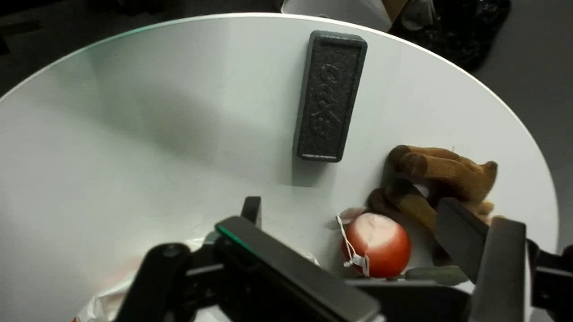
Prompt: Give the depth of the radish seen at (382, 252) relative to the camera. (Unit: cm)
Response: 37.4 cm

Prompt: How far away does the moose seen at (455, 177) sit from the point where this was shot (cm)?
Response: 35.4 cm

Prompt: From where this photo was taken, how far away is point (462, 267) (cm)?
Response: 14.0 cm

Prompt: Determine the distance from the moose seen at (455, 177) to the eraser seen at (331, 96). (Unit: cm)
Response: 16.1 cm

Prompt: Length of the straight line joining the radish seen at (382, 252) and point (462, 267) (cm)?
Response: 24.3 cm

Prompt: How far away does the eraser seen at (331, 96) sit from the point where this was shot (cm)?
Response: 32.9 cm

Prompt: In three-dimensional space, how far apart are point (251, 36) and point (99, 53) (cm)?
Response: 14.6 cm

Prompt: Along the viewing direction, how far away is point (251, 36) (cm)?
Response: 31.8 cm

